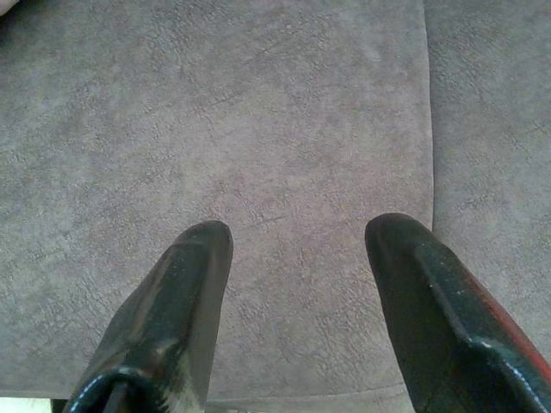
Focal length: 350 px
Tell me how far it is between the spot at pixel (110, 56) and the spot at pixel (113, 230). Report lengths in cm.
12.6

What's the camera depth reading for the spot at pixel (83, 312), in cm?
22.3

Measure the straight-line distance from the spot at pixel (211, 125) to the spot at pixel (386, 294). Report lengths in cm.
18.0

